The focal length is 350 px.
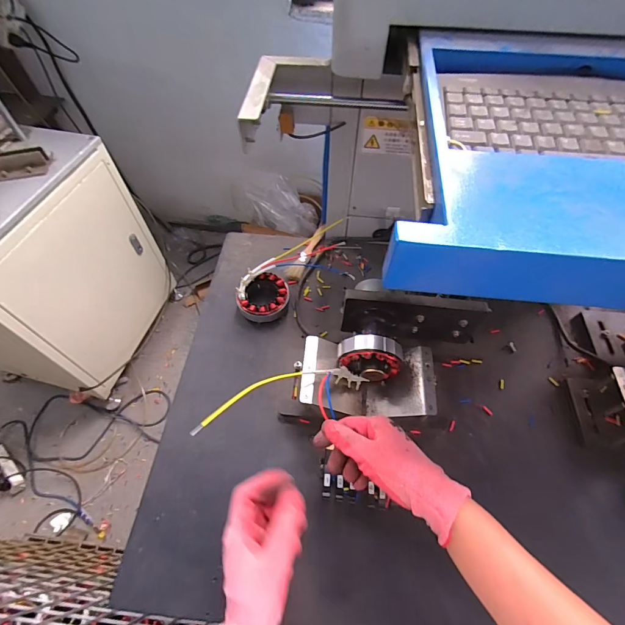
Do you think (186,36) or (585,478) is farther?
(186,36)

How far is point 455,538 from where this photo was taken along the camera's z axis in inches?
11.53

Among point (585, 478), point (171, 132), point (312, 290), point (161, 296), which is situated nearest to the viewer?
point (585, 478)

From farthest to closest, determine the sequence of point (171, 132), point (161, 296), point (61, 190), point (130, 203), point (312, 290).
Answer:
1. point (171, 132)
2. point (161, 296)
3. point (130, 203)
4. point (61, 190)
5. point (312, 290)

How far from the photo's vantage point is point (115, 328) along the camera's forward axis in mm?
1213

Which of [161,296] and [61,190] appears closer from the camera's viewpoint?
[61,190]

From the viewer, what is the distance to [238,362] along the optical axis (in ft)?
1.866

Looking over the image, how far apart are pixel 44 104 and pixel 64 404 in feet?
3.815

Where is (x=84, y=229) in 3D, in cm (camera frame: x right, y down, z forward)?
(-65.8, -23.9, 102.2)

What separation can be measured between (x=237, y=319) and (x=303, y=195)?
2.866 ft

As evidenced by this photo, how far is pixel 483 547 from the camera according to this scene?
0.278 m

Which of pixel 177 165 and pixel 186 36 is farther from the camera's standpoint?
pixel 177 165

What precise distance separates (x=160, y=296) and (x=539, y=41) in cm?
136.6

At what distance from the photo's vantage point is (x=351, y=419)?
386 mm

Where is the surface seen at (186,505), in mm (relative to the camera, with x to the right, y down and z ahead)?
(-168, 256, 471)

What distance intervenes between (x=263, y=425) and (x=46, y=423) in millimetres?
1217

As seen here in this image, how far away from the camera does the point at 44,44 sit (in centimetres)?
116.7

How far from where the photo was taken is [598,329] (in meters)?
0.582

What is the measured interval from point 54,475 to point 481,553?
1409mm

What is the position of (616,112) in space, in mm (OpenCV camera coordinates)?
(273, -179, 317)

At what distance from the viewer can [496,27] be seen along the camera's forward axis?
34.8 cm

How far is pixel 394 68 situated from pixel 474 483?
0.522m

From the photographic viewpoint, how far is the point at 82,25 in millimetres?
1241
